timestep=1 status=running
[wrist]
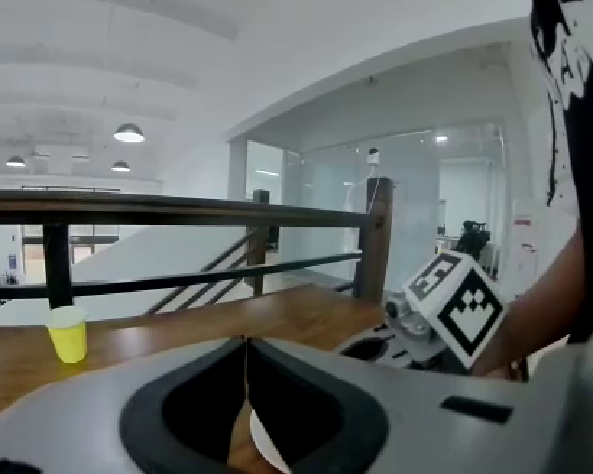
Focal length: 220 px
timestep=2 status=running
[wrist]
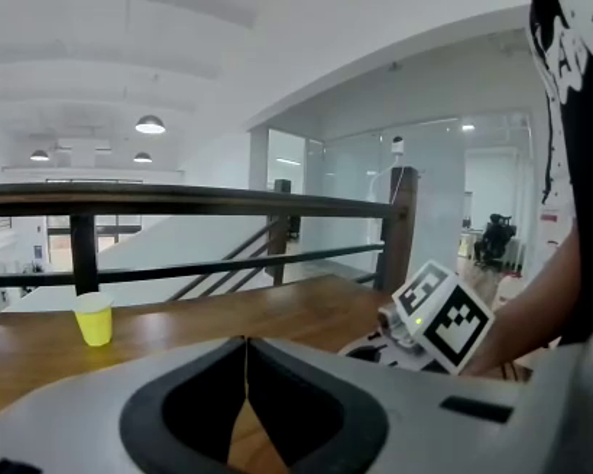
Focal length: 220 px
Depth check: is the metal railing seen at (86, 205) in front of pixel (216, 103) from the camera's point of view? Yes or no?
Yes.

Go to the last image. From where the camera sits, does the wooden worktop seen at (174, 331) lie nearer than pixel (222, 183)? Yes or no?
Yes.

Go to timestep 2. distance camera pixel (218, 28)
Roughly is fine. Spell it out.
Eight feet.

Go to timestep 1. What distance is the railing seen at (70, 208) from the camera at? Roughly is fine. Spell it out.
One foot.

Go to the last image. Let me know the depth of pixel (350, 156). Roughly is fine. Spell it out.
Thirteen feet.

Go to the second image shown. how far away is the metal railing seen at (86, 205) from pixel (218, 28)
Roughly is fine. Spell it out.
Twelve feet.

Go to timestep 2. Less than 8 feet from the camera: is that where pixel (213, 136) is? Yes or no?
No.

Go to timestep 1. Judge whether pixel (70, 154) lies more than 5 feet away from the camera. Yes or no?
Yes.

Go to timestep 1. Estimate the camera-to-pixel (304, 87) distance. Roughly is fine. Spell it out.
Six feet.

